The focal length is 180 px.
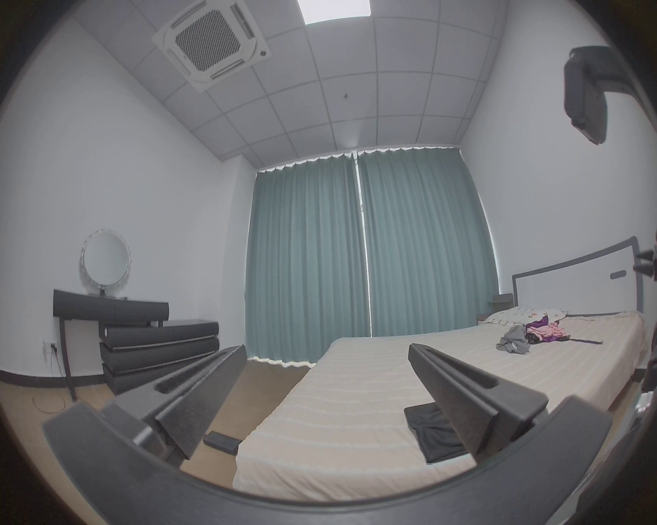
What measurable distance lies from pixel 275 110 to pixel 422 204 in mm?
2142

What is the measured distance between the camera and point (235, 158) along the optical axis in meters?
2.282

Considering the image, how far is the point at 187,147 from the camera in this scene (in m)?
1.663

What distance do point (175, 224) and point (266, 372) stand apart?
1.974 meters

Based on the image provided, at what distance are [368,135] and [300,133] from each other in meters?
0.922

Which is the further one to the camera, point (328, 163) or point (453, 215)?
point (328, 163)

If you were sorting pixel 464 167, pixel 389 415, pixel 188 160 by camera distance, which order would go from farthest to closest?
1. pixel 464 167
2. pixel 188 160
3. pixel 389 415

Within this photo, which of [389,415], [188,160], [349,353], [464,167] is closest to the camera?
[389,415]

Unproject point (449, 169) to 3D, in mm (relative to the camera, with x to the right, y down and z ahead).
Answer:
(1744, -1335, 2044)

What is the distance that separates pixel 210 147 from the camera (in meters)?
2.005

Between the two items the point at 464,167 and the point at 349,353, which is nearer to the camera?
the point at 349,353

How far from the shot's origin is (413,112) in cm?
164.3

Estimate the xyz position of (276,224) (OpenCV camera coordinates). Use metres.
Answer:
(-0.726, -0.538, 2.418)

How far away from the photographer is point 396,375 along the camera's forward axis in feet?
2.324

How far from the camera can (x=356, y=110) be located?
5.596 ft

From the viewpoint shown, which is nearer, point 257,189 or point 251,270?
point 251,270

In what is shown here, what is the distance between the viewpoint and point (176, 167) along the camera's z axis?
1560 millimetres

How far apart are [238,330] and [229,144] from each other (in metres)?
2.568

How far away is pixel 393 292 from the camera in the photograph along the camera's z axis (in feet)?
6.354

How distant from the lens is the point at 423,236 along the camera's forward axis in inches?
77.68

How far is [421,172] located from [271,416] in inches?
111.78

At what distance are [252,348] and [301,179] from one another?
2.498 metres

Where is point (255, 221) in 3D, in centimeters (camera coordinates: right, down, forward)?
(-107.9, -61.5, 249.9)
